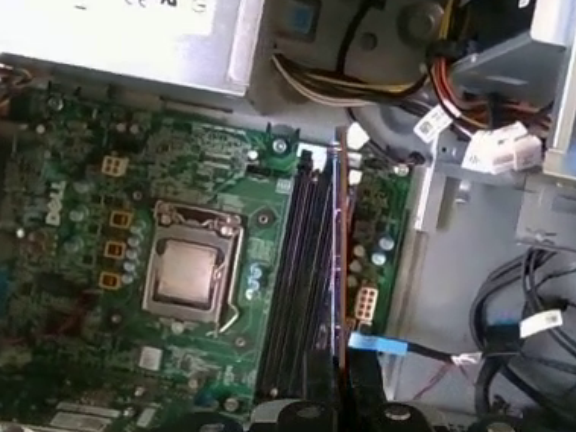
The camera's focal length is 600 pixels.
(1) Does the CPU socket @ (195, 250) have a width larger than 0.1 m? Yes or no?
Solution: No
